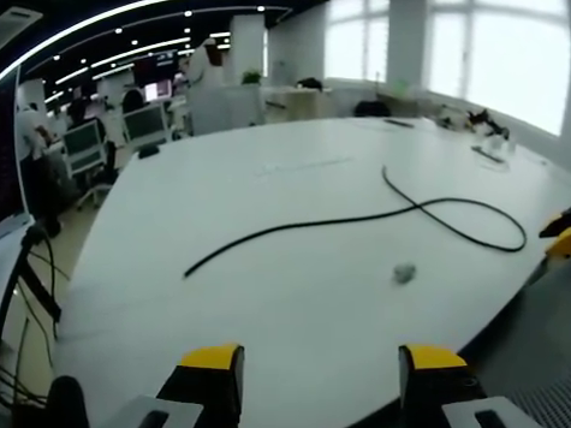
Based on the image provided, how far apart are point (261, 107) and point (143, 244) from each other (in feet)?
4.150

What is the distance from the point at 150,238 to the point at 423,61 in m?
2.897

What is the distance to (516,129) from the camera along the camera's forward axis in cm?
142.4

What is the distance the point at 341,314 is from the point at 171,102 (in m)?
3.487

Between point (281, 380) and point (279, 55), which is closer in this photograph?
point (281, 380)

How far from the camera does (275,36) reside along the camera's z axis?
497.8 cm

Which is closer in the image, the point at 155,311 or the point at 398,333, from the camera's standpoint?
the point at 398,333

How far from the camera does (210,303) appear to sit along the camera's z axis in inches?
11.91

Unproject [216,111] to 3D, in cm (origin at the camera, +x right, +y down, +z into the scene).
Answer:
(-41.0, -59.7, 136.8)

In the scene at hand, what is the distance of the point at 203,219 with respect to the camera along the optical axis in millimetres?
476

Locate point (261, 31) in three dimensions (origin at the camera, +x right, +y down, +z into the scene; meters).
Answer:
(-0.647, -3.854, 4.391)

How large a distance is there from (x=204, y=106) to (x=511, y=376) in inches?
62.86

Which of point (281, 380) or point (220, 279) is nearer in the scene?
point (281, 380)

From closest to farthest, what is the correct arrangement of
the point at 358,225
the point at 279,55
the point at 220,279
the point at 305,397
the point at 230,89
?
the point at 305,397
the point at 220,279
the point at 358,225
the point at 230,89
the point at 279,55

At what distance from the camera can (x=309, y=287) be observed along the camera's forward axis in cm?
31.8

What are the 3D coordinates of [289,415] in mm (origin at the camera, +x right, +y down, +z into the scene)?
(-3, 182, 179)

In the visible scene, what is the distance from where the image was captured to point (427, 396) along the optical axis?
57mm

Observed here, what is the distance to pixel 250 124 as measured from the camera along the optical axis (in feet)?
4.782

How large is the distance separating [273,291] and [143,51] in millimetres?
6780

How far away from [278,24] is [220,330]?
6387 millimetres

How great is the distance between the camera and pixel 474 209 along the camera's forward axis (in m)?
0.464

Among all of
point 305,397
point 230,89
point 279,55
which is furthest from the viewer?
point 279,55

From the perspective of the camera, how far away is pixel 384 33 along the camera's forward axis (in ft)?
8.075
